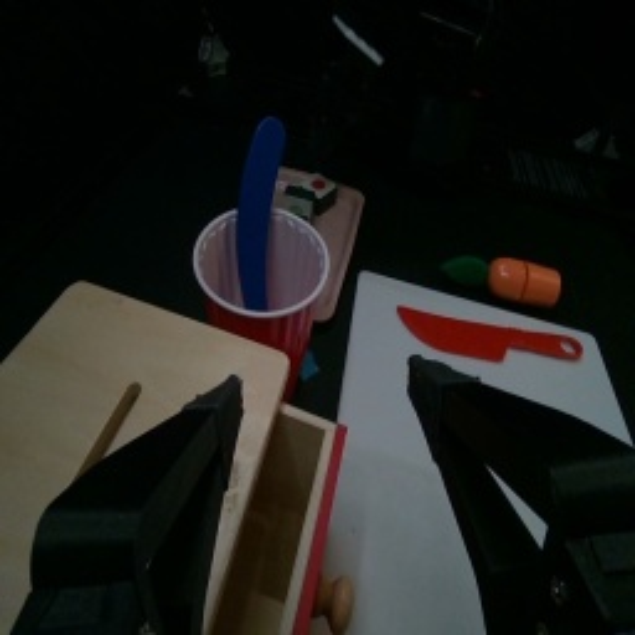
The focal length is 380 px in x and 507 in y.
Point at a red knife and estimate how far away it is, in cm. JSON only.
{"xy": [447, 333], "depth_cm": 38.9}
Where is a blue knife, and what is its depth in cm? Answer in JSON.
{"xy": [261, 169], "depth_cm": 29.0}
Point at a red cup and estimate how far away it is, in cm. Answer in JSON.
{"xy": [298, 261], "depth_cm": 30.8}
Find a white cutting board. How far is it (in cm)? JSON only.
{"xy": [393, 527], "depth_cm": 27.6}
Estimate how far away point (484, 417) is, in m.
0.096
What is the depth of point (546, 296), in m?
0.409
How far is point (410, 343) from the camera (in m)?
0.377
